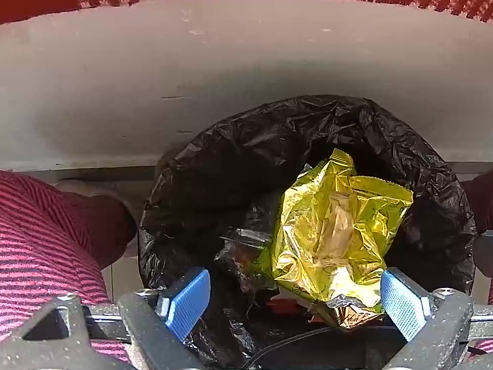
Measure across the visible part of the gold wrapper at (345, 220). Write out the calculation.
Actual span ≈ 12.8 cm
Edge pixels: (312, 300), (364, 176)
Span in pixels = √((364 - 312)² + (300 - 176)²) = 134 px
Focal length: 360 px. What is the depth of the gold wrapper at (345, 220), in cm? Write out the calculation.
Distance = focal length · actual span / span in pixels = 360 · 12.8 / 134 = 34.4 cm
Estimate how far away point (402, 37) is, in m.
0.300
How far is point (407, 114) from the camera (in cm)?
47.3
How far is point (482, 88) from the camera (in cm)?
39.3
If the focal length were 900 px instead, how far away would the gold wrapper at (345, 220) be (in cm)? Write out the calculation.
Distance = focal length · actual span / span in pixels = 900 · 12.8 / 134 = 86.0 cm
